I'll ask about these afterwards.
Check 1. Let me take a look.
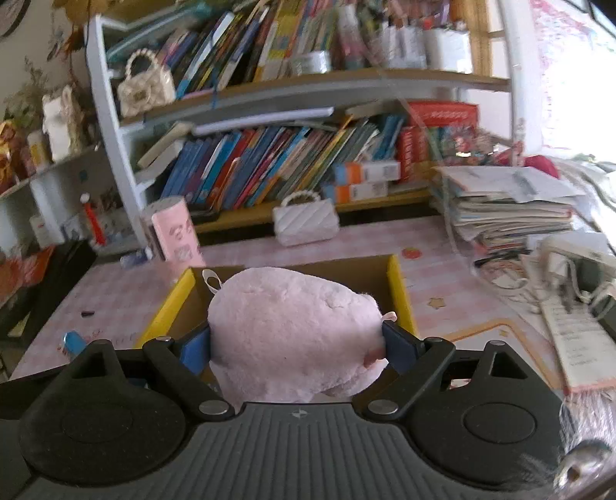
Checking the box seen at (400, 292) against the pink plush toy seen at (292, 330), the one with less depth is the pink plush toy.
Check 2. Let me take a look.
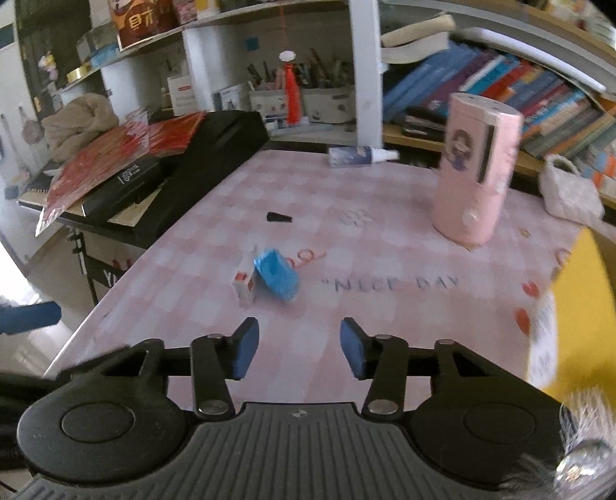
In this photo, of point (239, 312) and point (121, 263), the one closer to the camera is point (239, 312).
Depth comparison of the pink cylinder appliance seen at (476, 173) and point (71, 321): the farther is point (71, 321).
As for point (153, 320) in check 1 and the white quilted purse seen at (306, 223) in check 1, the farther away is the white quilted purse seen at (306, 223) in check 1.
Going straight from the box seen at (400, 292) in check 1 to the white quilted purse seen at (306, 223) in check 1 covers thirteen inches.
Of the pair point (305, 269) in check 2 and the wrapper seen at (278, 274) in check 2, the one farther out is point (305, 269) in check 2.
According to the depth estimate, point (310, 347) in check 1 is four inches from the camera.
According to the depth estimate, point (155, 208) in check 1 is seventeen inches from the camera.
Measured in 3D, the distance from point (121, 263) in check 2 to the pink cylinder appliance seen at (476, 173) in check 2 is fifty inches.
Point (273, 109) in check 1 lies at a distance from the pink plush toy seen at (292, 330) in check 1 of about twenty-six inches.
